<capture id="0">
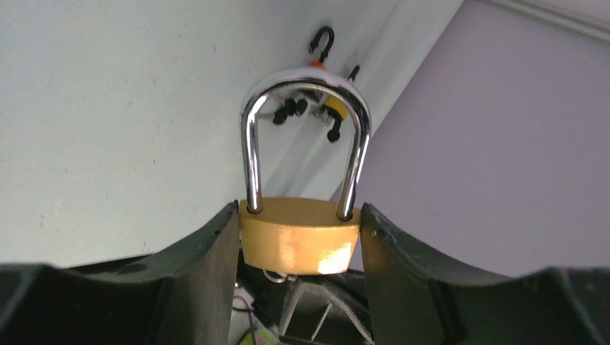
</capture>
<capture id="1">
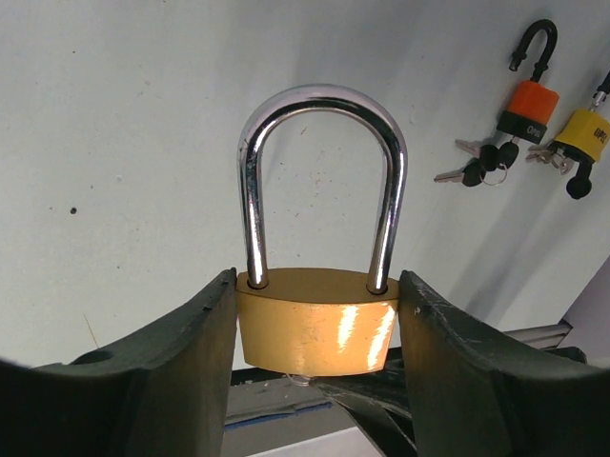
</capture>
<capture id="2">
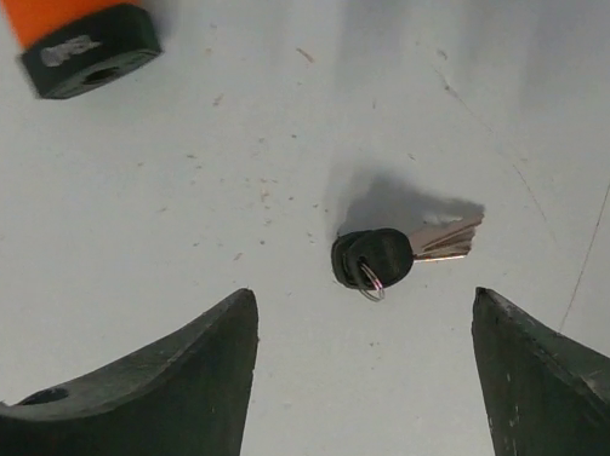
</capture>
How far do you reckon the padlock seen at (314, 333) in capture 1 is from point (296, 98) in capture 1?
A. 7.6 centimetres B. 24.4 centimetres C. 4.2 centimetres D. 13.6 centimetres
A.
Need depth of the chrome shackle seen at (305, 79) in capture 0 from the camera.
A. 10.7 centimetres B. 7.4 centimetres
A.
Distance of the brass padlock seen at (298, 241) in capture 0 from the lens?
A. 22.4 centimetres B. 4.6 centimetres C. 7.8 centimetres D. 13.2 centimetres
D.
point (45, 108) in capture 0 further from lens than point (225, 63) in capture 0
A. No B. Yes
A.
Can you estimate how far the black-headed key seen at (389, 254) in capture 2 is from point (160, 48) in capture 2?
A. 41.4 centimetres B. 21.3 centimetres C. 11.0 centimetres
C.
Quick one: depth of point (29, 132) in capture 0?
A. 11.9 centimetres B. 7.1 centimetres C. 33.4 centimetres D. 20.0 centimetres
D.
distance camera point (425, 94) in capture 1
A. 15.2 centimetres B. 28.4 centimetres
B.
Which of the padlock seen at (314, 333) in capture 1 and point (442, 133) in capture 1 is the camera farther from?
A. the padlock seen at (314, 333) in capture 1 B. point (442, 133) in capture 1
B.
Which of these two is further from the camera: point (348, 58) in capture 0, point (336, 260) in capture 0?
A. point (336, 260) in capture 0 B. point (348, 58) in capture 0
B.
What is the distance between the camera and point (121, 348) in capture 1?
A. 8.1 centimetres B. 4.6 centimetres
A.
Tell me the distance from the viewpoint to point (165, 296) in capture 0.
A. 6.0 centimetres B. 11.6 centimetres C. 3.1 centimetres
A.
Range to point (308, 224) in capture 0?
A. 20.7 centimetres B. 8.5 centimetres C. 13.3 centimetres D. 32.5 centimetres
C.
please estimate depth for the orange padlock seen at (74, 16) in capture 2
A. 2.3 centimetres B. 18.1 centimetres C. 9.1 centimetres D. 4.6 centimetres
B.
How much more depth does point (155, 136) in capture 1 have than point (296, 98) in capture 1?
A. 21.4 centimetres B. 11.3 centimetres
B.
